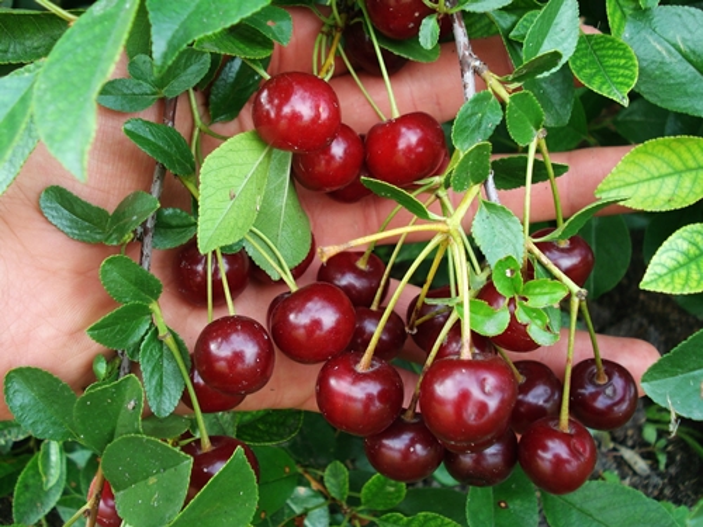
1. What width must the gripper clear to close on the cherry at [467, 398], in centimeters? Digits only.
2
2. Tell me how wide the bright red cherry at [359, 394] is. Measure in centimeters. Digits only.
2
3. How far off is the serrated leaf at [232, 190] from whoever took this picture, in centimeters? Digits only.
27
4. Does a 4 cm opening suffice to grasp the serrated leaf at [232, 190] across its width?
Yes
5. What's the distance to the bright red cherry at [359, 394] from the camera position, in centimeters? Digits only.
26
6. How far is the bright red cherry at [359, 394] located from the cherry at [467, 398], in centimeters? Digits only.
3
